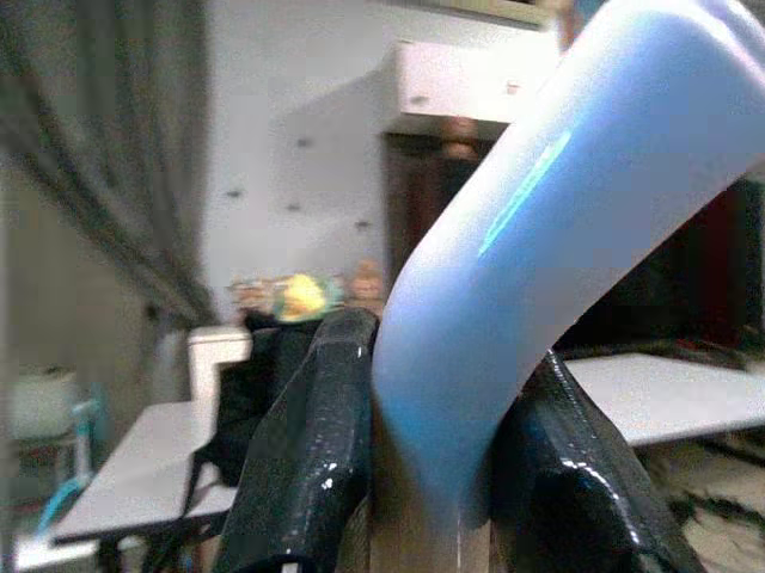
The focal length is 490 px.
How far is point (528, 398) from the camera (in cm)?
6.7
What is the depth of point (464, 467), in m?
0.07
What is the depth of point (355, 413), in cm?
6.1
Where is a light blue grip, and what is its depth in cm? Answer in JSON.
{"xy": [510, 239], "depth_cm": 5.7}
